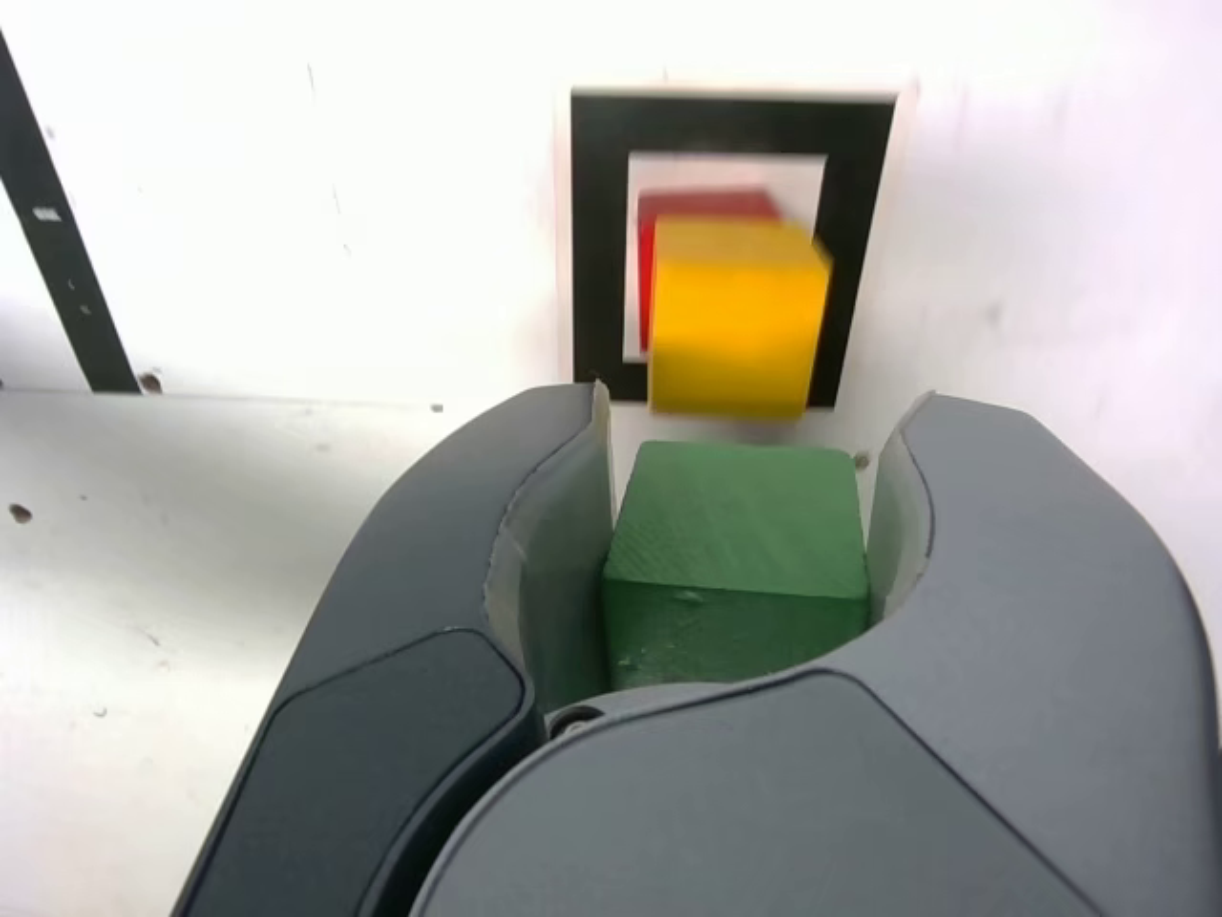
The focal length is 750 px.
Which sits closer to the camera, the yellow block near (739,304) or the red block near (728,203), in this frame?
yellow block
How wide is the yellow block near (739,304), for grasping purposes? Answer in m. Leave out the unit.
0.040
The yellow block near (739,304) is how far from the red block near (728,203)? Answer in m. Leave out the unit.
0.069
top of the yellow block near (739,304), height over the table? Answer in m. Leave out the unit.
0.081
